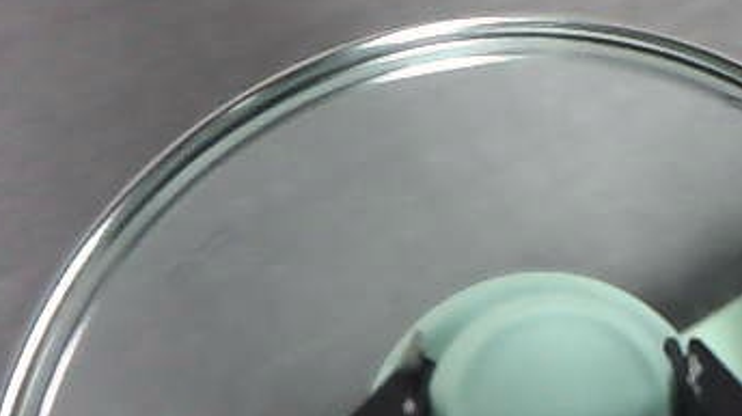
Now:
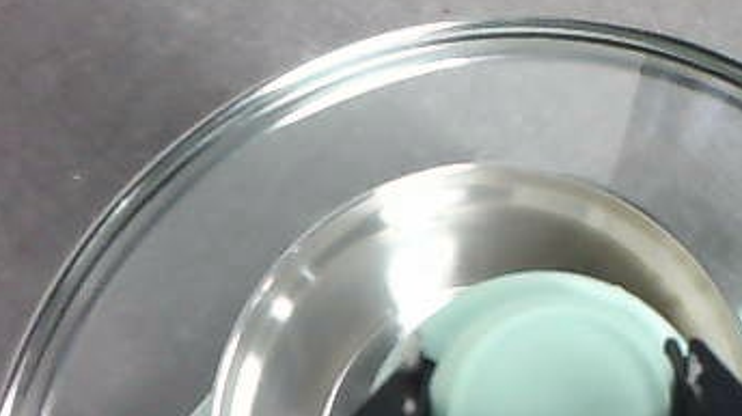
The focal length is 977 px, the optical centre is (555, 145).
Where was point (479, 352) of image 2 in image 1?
moved
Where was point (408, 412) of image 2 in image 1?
on the gripper
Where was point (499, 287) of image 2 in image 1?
moved
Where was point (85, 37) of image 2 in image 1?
out of view
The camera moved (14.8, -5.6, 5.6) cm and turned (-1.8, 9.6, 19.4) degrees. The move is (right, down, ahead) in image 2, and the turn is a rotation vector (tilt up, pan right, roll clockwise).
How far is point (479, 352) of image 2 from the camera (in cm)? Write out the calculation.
In image 1: it moved, so can't triangulate
Depth ≈ 10.9 cm
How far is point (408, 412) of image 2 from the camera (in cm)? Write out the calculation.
In image 1: it moves with the camera, so can't triangulate
Depth ≈ 10.2 cm
